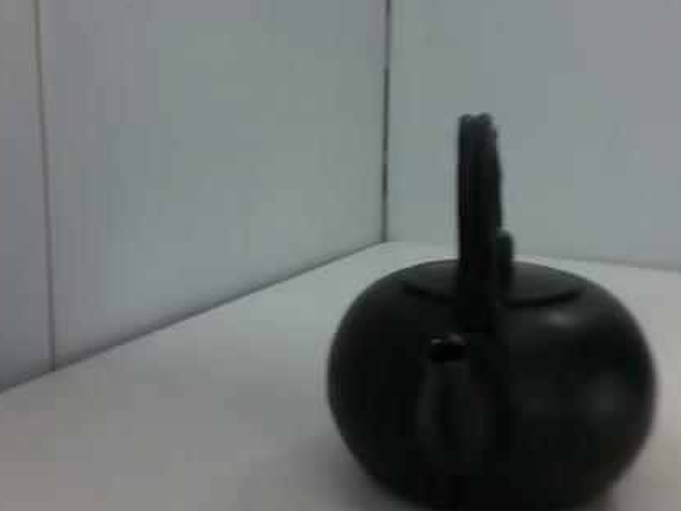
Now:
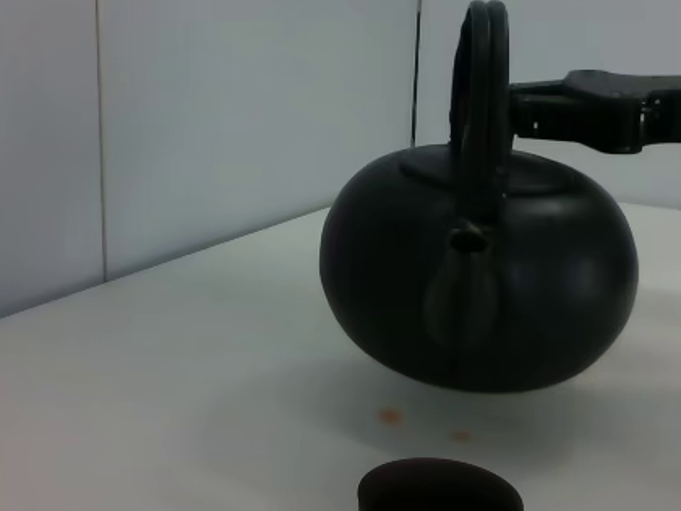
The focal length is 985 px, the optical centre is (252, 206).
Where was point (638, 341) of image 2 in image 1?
hidden
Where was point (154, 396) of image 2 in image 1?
[102, 509]
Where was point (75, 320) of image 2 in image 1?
[20, 415]
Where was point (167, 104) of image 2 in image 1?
[124, 171]
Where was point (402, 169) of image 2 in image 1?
moved
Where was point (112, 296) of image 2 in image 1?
[64, 383]
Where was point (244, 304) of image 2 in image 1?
[208, 389]
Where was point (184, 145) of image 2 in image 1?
[143, 214]
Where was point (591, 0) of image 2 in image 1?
[568, 51]
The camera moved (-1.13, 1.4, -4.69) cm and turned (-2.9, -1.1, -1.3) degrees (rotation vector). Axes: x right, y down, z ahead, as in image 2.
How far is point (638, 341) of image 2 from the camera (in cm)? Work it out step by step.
Match in image 1: hidden, so can't triangulate
Depth by eye ≈ 53.3 cm
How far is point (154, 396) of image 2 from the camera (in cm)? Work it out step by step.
Match in image 1: (102, 509)
Lens distortion: small
Without the rotation = (102, 509) rotated by (2.9, 1.1, 1.3) degrees = (117, 451)
Parallax in y = 451 - 396 = 55 px
Pixels from centre = 451 - 206 = 245 px
Depth = (focal length * move down - pixels from centre * move ahead) / parallax = (985 * 1.4 - 245 * (-4.69)) / 55 = (1379 - (-1149.05)) / 55 = 2528.05 / 55 = 46.0 cm
